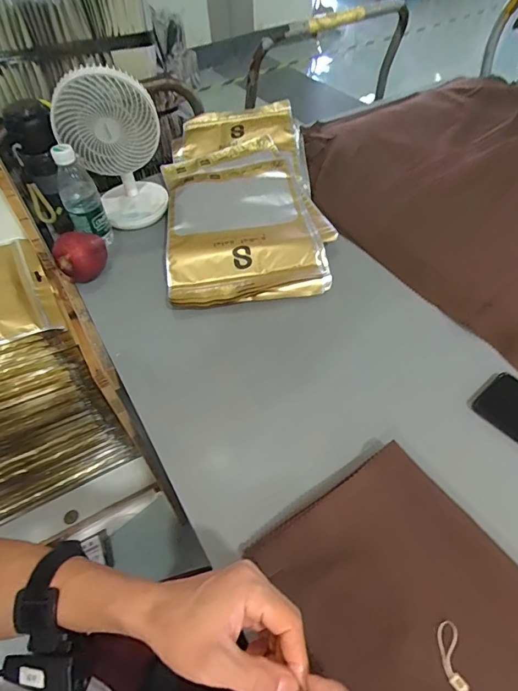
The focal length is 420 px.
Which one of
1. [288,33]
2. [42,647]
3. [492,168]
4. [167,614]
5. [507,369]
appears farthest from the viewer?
[288,33]

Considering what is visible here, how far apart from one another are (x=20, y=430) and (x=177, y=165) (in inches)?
23.46

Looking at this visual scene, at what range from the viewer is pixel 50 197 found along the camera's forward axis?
2.397 feet

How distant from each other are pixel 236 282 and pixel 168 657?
0.486 metres

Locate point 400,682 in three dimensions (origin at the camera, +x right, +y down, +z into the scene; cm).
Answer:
(12.0, 28.8, 35.8)

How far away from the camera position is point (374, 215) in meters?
0.818

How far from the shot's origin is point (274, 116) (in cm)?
90.8

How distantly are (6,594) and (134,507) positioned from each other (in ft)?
2.644

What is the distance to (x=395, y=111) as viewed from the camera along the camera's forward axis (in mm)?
961

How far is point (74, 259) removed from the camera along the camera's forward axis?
66.8 cm

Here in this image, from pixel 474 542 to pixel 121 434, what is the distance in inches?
24.93

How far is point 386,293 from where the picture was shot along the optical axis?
2.077 ft

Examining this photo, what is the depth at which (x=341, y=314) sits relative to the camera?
654mm

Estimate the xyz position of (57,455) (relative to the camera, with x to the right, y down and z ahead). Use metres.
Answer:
(-0.366, 0.199, 0.760)

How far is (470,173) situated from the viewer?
804mm

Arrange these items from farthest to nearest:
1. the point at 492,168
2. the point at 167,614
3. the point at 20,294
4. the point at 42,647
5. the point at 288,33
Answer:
the point at 288,33 → the point at 492,168 → the point at 20,294 → the point at 42,647 → the point at 167,614

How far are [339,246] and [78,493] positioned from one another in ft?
2.317

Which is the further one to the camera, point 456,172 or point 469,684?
point 456,172

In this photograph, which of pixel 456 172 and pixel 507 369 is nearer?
pixel 507 369

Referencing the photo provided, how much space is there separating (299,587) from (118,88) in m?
0.728

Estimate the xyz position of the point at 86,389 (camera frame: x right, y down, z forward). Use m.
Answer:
(-0.285, 0.072, 0.694)

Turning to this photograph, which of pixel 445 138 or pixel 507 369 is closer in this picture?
pixel 507 369

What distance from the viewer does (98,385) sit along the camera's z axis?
0.601m
